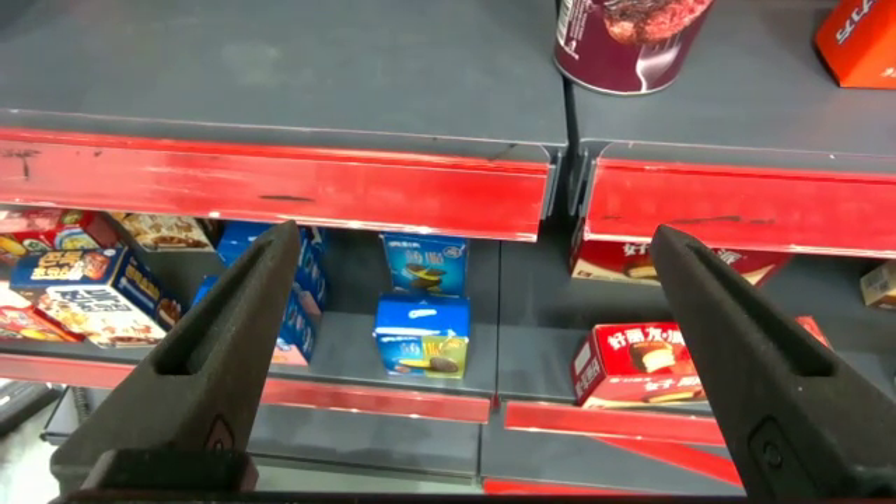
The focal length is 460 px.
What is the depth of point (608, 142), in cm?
21.0
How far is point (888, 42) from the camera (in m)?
0.21
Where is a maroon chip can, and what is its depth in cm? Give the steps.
Position in the image: (623, 37)
Edge pixels: (555, 47), (689, 47)
Span in pixels = 689 - 555 = 134 px
Actual span: about 6.2 cm
Depth = focal length * actual span / span in pixels = 460 * 6.2 / 134 = 21.3 cm
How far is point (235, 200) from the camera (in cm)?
23.7
